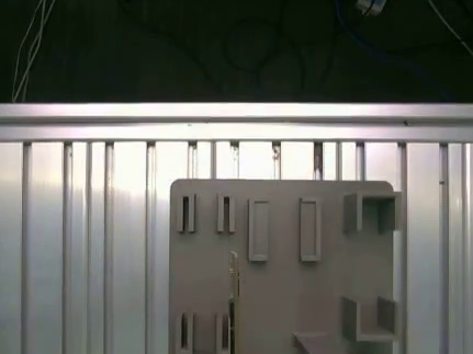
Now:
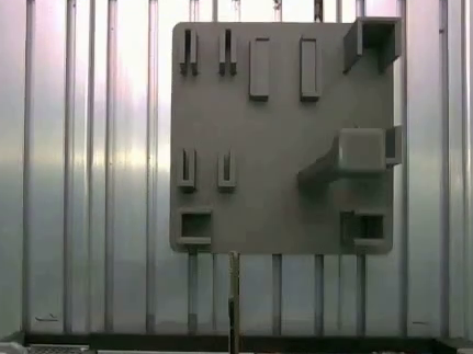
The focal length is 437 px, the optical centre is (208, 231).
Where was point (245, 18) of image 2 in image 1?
[243, 171]
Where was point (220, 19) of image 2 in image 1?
[218, 174]
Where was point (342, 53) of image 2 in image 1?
[342, 213]
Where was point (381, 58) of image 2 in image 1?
[381, 219]
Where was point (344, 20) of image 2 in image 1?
[344, 175]
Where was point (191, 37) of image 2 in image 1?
[189, 204]
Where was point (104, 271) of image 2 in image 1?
out of view
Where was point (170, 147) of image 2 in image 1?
[168, 311]
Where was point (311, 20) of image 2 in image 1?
[310, 174]
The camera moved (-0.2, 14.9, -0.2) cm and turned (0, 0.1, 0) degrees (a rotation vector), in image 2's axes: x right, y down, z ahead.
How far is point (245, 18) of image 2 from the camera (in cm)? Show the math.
Same point in image 1: (243, 171)
Lens distortion: small
Without the rotation = (243, 171) rotated by (0, -0.1, 0) degrees = (242, 171)
Disparity in y = 171 - 18 = 153 px
Pixels from centre = 171 - 231 = -60 px
Depth = (focal length * move down - pixels from centre * move ahead) / disparity = (437 * 14.9 - (-60) * (-0.2)) / 153 = (6511.3 - 12) / 153 = 6499.3 / 153 = 42.5 cm
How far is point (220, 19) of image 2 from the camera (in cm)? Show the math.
Same point in image 1: (218, 174)
Lens distortion: small
Without the rotation = (218, 174) rotated by (0, -0.1, 0) degrees = (217, 174)
Disparity in y = 174 - 19 = 155 px
Pixels from centre = 174 - 231 = -57 px
Depth = (focal length * move down - pixels from centre * move ahead) / disparity = (437 * 14.9 - (-57) * (-0.2)) / 155 = (6511.3 - 11.4) / 155 = 6499.9 / 155 = 41.9 cm
